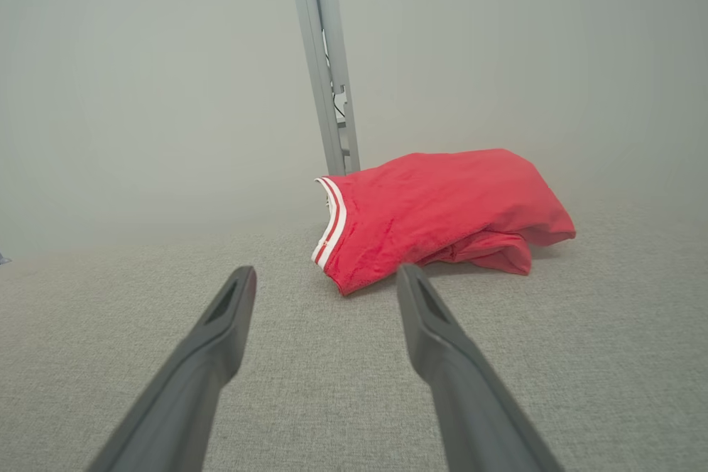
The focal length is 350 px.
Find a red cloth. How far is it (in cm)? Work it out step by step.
Position in the image: (452, 208)
Opposite edges: (326, 230), (560, 203)
Span in pixels = sqrt((560 - 326)**2 + (230 - 203)**2) = 236 px
Actual span ~ 20.2 cm
Distance = focal length * actual span / span in pixels = 350 * 20.2 / 236 = 30.0 cm
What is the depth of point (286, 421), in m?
0.21
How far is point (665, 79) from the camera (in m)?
0.57
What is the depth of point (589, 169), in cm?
66.3
